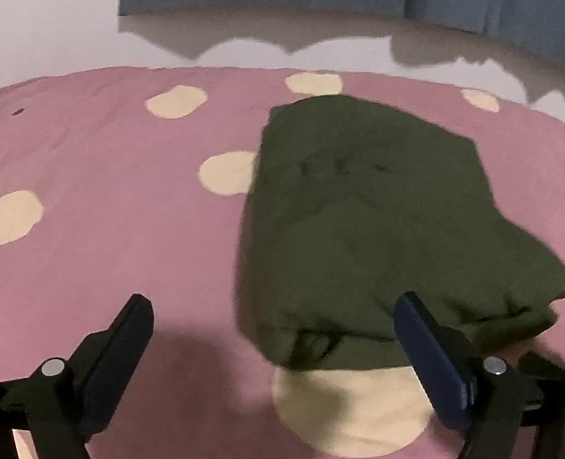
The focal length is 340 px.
Q1. If I drew a straight line from point (314,399) to point (500,239), how long would it be, in mm?
A1. 170 millimetres.

Q2. camera to point (186,155) distance pls
I need it in mm.
A2. 349 millimetres.

Q3. Tell which is farther away: point (314,82) or point (250,380).
A3. Point (314,82).

Q4. How far from the camera would you say point (506,249) is, in mm?
A4. 199 millimetres.

Q5. Estimate depth: point (314,399). I need it in mm.
A5. 182 millimetres.

